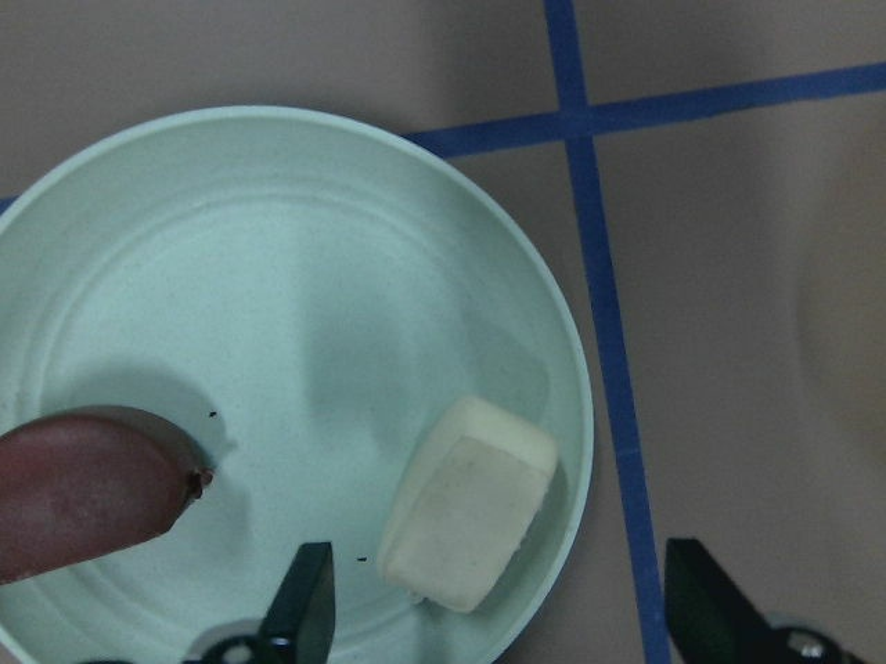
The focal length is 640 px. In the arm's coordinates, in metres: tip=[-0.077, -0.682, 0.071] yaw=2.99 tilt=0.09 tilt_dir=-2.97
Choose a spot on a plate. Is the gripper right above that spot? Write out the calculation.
Plate: at (278, 280)
Going straight down, the gripper lands at: (485, 533)
Offset right in the image ≈ -0.061 m
Offset up in the image ≈ 0.073 m
Image right, in the arm's axes = (cos(yaw), sin(yaw)) = (cos(2.99), sin(2.99)) = (-0.989, 0.151)
Image up, in the arm's axes = (-sin(yaw), cos(yaw)) = (-0.151, -0.989)
Move = offset right × image right + offset up × image up = -0.061 × (-0.989, 0.151) + 0.073 × (-0.151, -0.989) = (0.049, -0.081) m
Target = tip + move = (-0.077, -0.682) + (0.049, -0.081) = (-0.028, -0.763) m
Length of the move = √(0.049² + (-0.081)²) = 0.095 m
Lined up (within 0.02 m)? 0.095 ≥ 0.02, so no
